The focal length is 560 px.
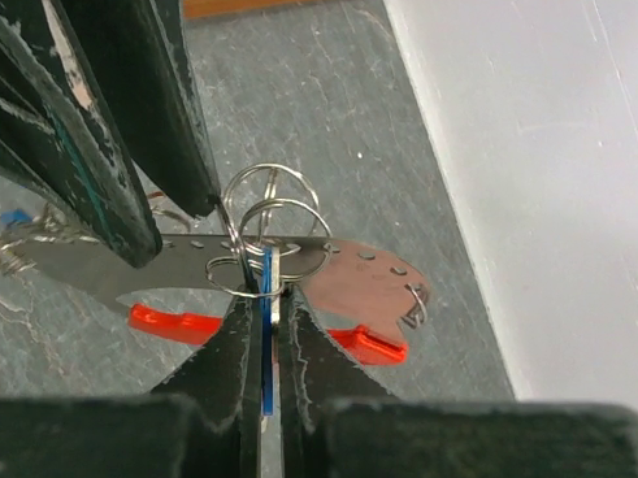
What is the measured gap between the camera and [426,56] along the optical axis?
78.8cm

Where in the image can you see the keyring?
(367, 281)

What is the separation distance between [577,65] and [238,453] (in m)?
0.728

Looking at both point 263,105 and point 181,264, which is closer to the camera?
point 181,264

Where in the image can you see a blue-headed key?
[265, 366]

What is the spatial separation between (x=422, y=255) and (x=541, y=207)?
165 millimetres

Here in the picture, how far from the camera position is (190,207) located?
14.0cm

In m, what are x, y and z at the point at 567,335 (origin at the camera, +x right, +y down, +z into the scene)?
(0.327, 0.128, 0.768)

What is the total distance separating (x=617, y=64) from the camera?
641mm

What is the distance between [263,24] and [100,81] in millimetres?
535

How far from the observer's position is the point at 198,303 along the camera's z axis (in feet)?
1.660

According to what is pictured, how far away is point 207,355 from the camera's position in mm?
95

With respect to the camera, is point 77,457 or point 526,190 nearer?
point 77,457

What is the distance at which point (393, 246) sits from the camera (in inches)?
27.53

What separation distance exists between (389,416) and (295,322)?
81mm

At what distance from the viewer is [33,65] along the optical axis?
0.095 meters

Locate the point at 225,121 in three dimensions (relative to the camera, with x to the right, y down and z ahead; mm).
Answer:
(-96, -119, 564)

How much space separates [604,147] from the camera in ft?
2.214

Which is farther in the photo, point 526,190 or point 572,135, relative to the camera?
point 526,190
